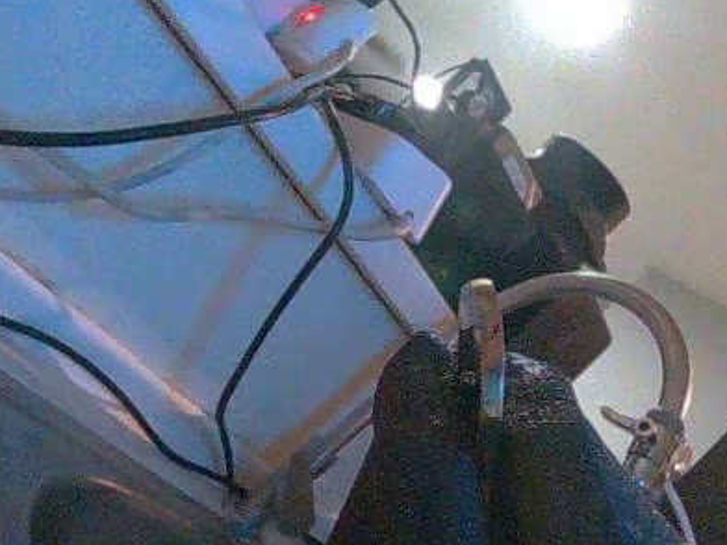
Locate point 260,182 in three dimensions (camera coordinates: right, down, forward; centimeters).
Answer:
(-6.5, -5.6, 49.0)

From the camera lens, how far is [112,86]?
425 millimetres

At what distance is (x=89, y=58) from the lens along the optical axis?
1.355ft

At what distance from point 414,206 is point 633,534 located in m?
0.450

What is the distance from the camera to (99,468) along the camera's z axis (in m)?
0.399

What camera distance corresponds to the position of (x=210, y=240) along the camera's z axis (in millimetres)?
498

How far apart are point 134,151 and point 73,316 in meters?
0.109

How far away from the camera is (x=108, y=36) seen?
411mm

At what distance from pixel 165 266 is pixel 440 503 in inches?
17.61

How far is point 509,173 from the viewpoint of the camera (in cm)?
71.9

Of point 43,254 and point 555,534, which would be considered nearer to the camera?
point 555,534

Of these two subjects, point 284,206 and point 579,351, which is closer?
point 284,206

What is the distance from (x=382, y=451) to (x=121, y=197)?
0.413m

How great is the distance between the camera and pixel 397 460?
0.228 ft

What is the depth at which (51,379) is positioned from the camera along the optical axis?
1.431 feet

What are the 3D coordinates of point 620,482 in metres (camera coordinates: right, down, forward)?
(0.024, 0.020, 0.067)

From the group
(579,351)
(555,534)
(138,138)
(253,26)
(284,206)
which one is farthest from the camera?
(579,351)

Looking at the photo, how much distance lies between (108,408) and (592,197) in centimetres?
55.8

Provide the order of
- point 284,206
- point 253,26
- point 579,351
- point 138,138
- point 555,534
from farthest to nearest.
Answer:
point 579,351 → point 284,206 → point 253,26 → point 138,138 → point 555,534

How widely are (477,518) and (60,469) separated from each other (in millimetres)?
345

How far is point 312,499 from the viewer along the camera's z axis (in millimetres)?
508

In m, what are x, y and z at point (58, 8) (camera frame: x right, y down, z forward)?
(-0.152, -0.131, 0.395)
